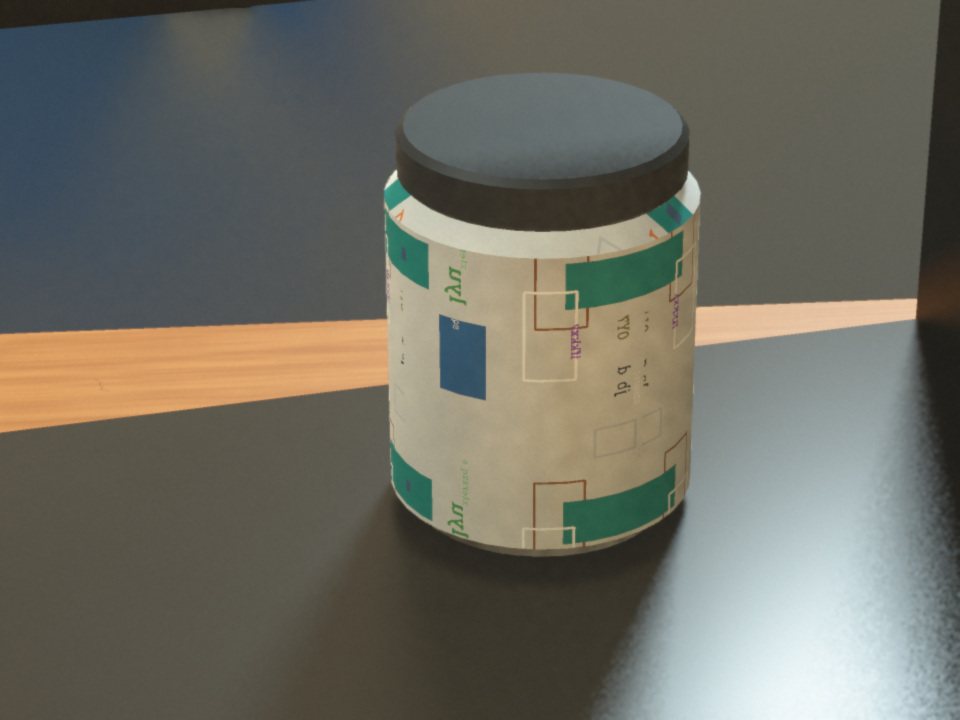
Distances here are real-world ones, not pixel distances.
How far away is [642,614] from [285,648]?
9.6 centimetres

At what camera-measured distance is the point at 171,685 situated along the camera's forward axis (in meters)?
0.68

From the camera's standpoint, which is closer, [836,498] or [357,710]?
[357,710]

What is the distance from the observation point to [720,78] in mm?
3169

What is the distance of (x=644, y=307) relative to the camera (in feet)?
2.32

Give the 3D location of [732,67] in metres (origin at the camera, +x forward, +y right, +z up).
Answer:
(3.201, 0.303, 0.351)

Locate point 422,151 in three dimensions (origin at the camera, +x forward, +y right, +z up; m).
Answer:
(0.703, -0.015, 0.055)

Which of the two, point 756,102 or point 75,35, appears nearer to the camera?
point 756,102

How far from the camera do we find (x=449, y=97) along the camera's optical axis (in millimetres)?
737

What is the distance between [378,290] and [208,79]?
2.032 feet

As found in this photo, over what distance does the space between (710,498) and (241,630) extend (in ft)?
0.48

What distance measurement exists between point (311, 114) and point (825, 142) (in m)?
0.59

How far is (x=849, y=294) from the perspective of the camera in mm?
2647

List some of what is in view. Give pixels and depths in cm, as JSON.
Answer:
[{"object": "jar", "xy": [541, 311], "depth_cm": 69.7}]

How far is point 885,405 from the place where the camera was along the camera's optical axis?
2.678ft

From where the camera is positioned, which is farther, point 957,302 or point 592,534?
point 957,302

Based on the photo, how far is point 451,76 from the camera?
10.430ft

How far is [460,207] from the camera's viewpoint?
2.279 feet
